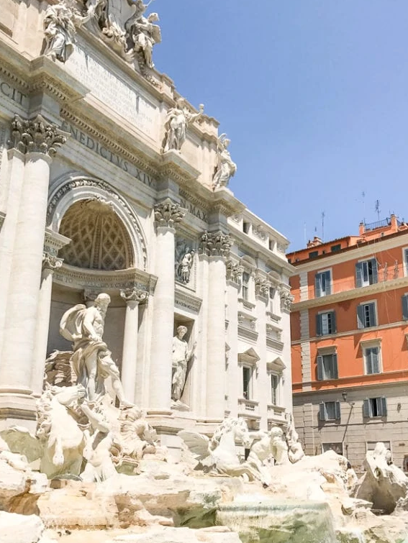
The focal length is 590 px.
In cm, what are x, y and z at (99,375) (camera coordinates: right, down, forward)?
(-277, 276, 1563)

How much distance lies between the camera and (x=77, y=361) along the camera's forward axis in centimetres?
1533

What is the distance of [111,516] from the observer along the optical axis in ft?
27.3

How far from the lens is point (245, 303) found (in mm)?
25300

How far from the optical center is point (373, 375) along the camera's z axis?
2905 cm

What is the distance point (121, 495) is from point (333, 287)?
2527 centimetres

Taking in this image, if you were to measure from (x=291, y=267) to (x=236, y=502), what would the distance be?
19.1m

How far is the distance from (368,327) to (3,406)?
21.7 metres

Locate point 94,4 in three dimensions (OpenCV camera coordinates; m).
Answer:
(-3.36, -8.21, 18.58)

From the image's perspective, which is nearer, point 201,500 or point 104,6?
point 201,500

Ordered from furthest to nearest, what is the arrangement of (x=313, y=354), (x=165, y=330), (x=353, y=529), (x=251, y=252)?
(x=313, y=354) → (x=251, y=252) → (x=165, y=330) → (x=353, y=529)

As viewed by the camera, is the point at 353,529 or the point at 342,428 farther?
the point at 342,428

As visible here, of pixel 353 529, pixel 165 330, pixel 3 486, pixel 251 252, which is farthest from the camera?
pixel 251 252

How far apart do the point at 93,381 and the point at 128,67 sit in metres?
10.5

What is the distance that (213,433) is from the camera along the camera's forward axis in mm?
18774

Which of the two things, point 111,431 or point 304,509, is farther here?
point 111,431

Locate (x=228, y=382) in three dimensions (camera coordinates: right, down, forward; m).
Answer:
(0.93, 4.23, 22.27)

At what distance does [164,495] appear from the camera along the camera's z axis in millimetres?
8728

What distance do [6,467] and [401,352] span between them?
80.8ft

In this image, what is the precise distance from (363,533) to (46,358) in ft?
31.9

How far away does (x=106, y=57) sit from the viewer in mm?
19003

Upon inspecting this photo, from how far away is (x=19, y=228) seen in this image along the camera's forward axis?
47.2ft

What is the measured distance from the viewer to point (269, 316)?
88.5 ft
